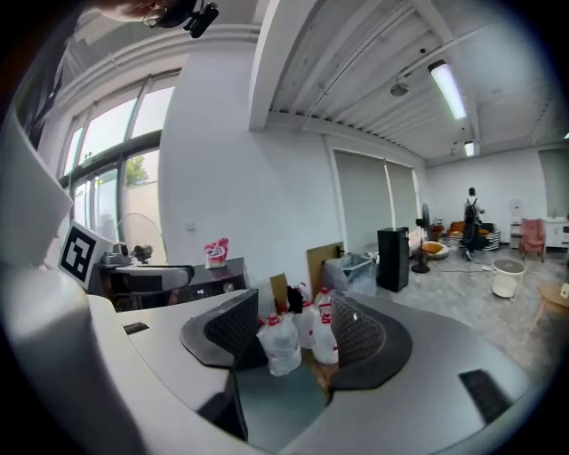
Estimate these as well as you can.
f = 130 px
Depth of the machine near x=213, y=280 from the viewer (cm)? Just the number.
72.6
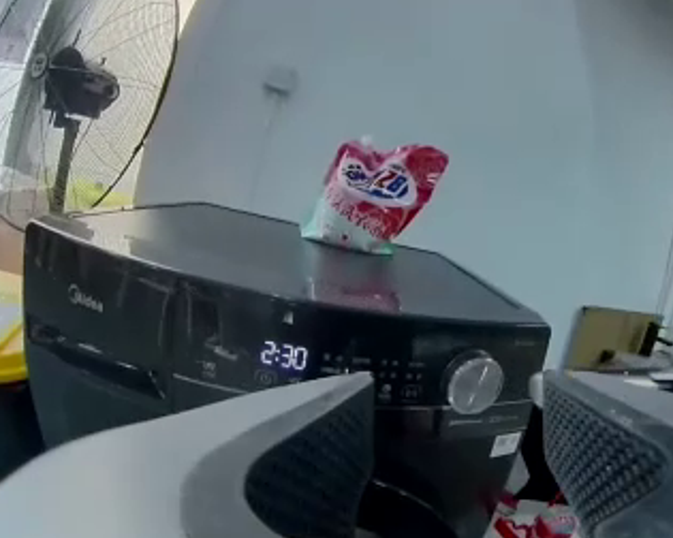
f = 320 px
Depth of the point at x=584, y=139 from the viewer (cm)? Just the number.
94.1
